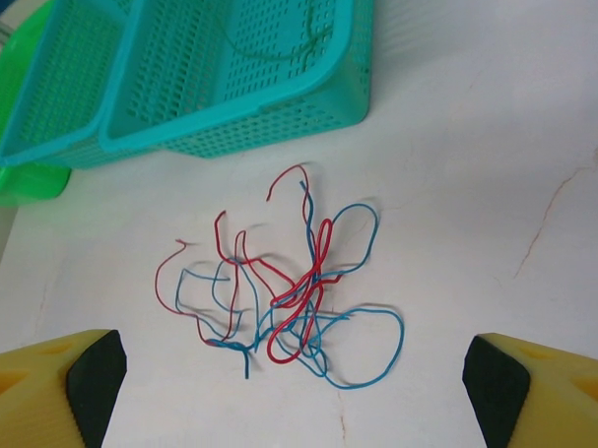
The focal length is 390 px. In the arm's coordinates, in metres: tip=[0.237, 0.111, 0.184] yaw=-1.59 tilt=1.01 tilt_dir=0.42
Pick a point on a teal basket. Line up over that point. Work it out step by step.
Teal basket: pixel (236, 63)
Spot straight below the gripper: (456, 367)
Error right in the picture ≈ -0.189 m
Error up in the picture ≈ 0.327 m
Picture right, in the arm's axes = (cos(yaw), sin(yaw)) = (cos(-1.59), sin(-1.59)) = (-0.019, -1.000)
Picture up, in the arm's axes = (-sin(yaw), cos(yaw)) = (1.000, -0.019)
Move = error right × picture right + error up × picture up = -0.189 × (-0.019, -1.000) + 0.327 × (1.000, -0.019) = (0.331, 0.183) m
Goal = tip + move = (0.237, 0.111) + (0.331, 0.183) = (0.568, 0.294) m
Distance to move = √(0.331² + 0.183²) = 0.378 m
Lined up before the move (within 0.02 m)? 0.378 ≥ 0.02, so no
